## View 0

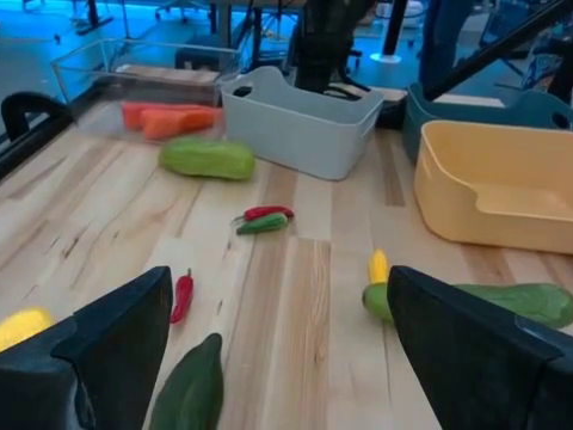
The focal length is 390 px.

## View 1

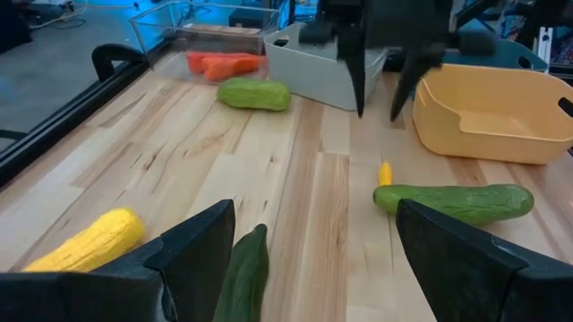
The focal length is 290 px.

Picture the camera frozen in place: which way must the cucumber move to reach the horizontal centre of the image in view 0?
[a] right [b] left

a

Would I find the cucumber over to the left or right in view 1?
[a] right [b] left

a

